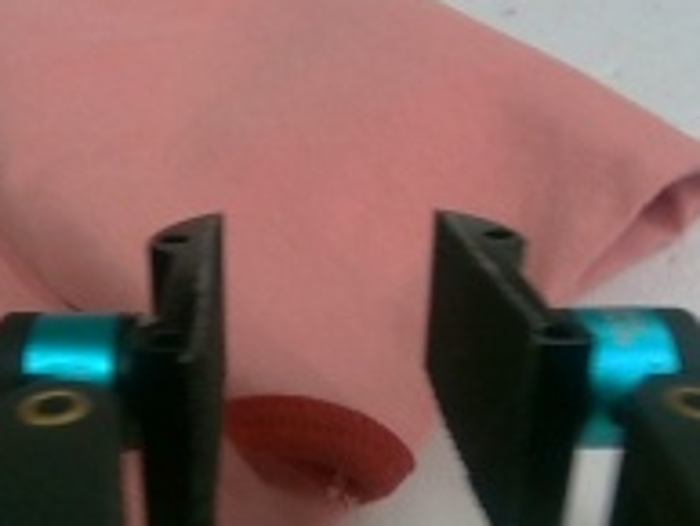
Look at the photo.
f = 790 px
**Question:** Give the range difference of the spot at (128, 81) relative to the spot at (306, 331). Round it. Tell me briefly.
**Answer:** 0.06m farther.

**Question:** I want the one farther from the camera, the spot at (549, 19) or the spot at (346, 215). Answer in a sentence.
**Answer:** The spot at (549, 19) sits farther back.

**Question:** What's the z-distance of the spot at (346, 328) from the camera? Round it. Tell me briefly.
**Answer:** Close to 0.15m.

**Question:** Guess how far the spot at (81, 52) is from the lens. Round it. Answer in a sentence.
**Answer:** The depth is 0.21m.

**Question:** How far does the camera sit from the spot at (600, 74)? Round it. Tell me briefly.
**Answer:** Somewhere near 0.24m.

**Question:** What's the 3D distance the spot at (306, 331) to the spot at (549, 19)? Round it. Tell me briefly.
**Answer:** approx 0.16m

